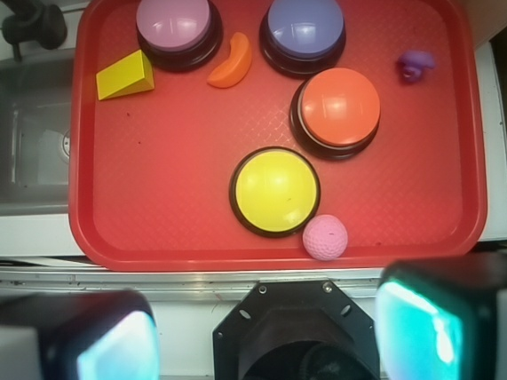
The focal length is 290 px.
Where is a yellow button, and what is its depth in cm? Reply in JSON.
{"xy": [275, 191], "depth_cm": 25.9}
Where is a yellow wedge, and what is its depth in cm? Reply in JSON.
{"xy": [123, 75], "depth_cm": 27.2}
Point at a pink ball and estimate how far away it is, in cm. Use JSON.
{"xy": [324, 236], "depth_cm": 26.4}
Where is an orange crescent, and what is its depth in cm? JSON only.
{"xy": [232, 62], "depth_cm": 27.7}
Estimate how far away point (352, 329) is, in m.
0.260
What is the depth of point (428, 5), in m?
0.302
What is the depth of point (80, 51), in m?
0.275
